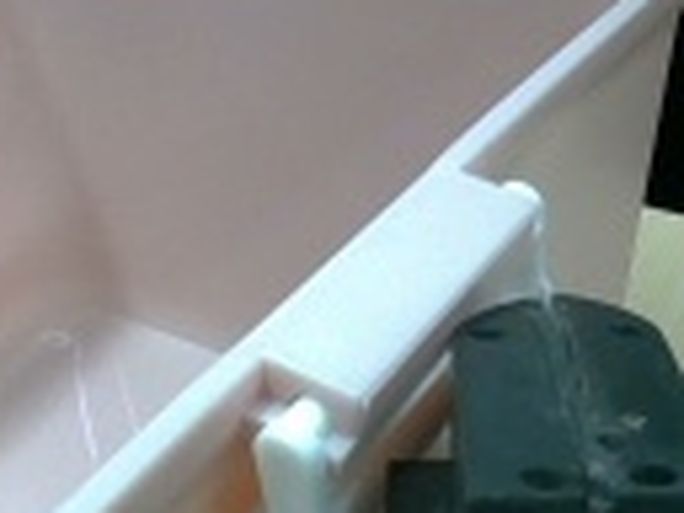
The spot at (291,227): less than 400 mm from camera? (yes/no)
Yes.
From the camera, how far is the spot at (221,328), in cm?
~28.7 cm.
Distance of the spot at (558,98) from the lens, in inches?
~4.8 in.
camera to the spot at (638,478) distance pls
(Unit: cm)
~7.4 cm.
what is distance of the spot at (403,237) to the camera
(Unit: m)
~0.091 m.
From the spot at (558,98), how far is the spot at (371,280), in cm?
~4.5 cm.
